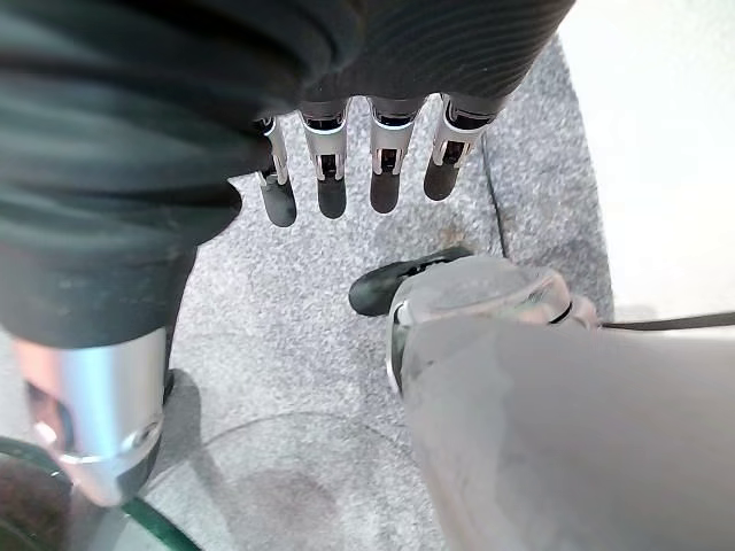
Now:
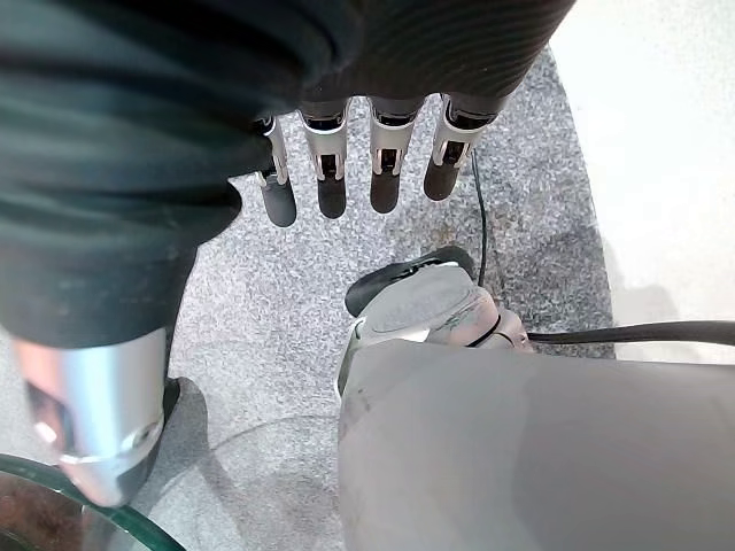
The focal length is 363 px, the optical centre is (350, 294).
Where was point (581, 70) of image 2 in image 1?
[594, 77]
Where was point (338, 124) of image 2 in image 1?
on the gripper
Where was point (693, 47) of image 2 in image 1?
[703, 61]
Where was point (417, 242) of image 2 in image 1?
[424, 241]
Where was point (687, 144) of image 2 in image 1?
[693, 156]
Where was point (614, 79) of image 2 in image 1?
[626, 88]
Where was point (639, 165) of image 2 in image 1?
[646, 175]
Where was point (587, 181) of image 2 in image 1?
[595, 188]
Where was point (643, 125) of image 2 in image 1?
[652, 135]
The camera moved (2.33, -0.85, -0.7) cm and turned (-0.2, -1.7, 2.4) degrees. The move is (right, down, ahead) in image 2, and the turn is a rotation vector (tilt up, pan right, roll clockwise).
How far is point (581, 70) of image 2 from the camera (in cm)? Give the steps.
Same point in image 1: (594, 77)
Lens distortion: small
Without the rotation = (594, 77) rotated by (0.2, 1.7, -2.4) degrees = (601, 60)
Parallax in x = 601 − 581 = 20 px
Pixels from centre = 601 − 350 = 251 px
Depth = (focal length × move right − pixels from centre × move ahead) ÷ parallax = (363 × 2.33 − 251 × (-0.7)) ÷ 20 = (845.79 − (-175.7)) ÷ 20 = 1021.49 ÷ 20 = 51.1 cm
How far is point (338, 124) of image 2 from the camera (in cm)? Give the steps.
Same point in image 1: it moves with the camera, so can't triangulate
Estimated depth ≈ 12.4 cm
